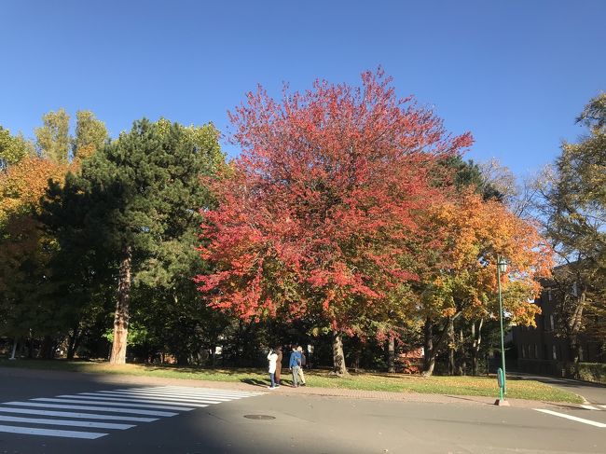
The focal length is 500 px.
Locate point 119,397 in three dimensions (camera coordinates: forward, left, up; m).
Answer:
(14.23, 5.20, -4.85)

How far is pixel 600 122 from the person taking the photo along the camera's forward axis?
94.5ft

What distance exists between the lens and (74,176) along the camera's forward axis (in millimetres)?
27844

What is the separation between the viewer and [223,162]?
3161 centimetres

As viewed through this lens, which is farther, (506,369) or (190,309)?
(506,369)

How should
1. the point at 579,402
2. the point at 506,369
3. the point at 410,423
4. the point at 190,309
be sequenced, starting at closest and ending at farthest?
the point at 410,423 → the point at 579,402 → the point at 190,309 → the point at 506,369

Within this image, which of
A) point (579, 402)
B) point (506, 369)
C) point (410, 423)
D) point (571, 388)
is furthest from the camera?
point (506, 369)

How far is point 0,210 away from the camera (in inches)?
1344

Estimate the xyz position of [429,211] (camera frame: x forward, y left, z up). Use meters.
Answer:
(27.23, -6.87, 0.86)

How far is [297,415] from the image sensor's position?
1191 cm

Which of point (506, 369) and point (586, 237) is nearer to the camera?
point (586, 237)

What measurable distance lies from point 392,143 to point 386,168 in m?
1.38

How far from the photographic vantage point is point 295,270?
21.4 m

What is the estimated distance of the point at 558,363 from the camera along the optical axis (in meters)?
44.1

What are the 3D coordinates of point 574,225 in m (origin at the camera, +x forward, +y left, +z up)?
(30.45, -16.52, 0.11)

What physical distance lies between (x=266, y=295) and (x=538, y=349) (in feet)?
155

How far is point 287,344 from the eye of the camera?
38906 mm

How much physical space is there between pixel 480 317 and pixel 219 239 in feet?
71.3

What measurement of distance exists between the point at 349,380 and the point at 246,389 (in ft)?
17.7

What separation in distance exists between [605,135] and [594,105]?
7.26 ft

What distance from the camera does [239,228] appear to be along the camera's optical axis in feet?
67.4

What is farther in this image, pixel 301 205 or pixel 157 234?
pixel 157 234

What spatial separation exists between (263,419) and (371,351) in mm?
31235
